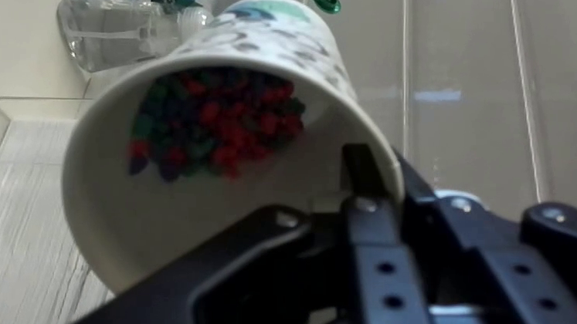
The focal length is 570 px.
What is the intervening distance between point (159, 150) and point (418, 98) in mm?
351

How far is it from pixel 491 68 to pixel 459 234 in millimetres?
416

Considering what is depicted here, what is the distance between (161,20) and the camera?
19.33 inches

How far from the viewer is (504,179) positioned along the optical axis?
453mm

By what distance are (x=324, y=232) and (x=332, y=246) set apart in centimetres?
1.9

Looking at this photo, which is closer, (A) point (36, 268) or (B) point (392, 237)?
(B) point (392, 237)

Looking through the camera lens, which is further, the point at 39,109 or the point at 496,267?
the point at 39,109

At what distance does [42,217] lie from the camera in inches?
14.87

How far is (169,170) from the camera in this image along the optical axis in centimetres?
18.9

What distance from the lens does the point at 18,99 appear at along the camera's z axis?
435 millimetres

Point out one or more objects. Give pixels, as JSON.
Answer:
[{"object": "cup", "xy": [277, 39]}]

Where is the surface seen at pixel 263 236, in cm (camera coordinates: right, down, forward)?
(-0.5, 1.5, 11.7)

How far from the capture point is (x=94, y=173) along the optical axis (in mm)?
164

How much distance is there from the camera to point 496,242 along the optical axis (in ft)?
0.380

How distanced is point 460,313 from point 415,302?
0.013 m

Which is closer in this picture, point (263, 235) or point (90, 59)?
point (263, 235)

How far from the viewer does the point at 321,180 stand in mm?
198

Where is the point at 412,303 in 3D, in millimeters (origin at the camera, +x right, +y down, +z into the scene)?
(20, 22, 93)
